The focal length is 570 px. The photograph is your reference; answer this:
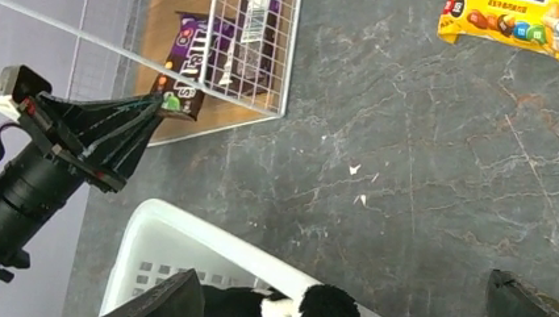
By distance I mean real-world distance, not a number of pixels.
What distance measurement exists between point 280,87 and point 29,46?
0.479m

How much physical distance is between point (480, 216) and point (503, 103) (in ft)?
0.222

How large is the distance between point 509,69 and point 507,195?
7.5cm

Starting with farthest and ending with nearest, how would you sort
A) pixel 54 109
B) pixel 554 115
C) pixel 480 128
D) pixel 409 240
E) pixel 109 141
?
pixel 54 109, pixel 109 141, pixel 409 240, pixel 480 128, pixel 554 115

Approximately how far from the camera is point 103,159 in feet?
1.700

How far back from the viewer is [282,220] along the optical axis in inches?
18.09

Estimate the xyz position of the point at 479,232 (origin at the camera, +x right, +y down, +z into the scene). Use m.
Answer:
(0.115, 0.042, 0.314)

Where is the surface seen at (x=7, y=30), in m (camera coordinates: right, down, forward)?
(-0.351, -0.163, 0.810)

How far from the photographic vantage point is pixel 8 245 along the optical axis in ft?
1.676

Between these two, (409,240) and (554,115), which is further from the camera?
(409,240)

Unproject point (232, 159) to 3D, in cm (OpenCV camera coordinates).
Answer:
(-4.2, 0.3, 53.9)

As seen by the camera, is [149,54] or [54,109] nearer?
[54,109]

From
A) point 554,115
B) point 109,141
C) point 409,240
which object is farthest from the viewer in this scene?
point 109,141

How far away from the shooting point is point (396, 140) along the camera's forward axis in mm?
383

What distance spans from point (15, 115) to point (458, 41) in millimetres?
411

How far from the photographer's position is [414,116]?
37.4cm

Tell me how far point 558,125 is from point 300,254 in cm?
21.4

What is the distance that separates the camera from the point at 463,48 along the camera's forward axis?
356 mm

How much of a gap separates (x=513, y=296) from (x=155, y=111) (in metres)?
0.446

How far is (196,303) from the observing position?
0.141 meters

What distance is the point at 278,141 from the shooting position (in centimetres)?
48.8

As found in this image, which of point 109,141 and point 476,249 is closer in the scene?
point 476,249

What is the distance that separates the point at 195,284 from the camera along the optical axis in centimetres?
14.0
